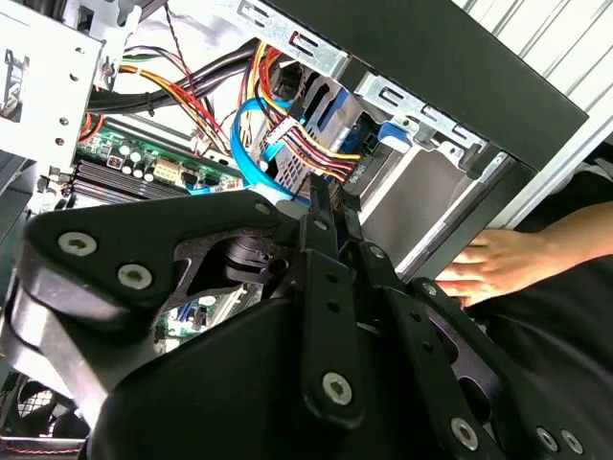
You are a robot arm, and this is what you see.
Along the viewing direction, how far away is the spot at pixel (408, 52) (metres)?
approx. 0.158 metres
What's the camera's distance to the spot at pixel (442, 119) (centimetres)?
approx. 18.6 centimetres
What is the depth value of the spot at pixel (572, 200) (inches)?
approx. 28.4 inches
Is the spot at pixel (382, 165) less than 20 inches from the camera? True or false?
true
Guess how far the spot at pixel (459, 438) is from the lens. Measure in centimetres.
approx. 6.5 centimetres
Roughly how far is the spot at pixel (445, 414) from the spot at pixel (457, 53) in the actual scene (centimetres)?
approx. 15.0 centimetres
